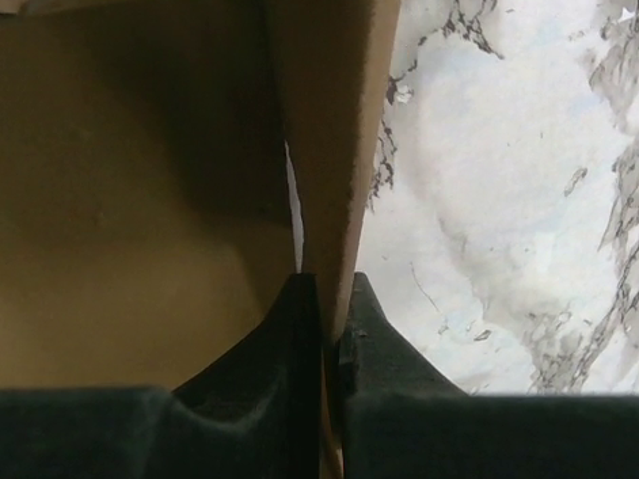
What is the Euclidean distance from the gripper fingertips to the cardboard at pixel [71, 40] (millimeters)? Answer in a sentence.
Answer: The straight-line distance between the gripper tips and the cardboard is 80 mm.
